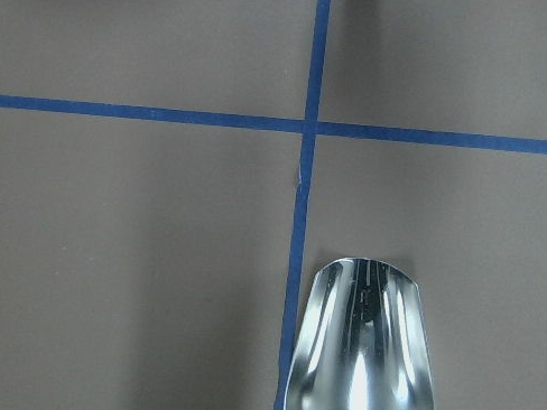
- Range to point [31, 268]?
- 15.9 inches
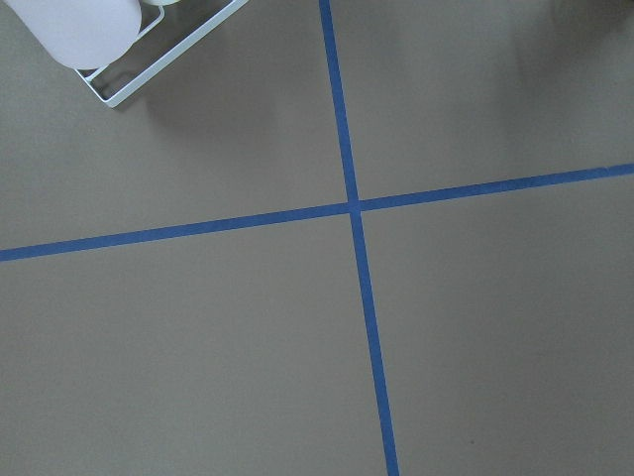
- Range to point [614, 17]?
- 16.9 inches
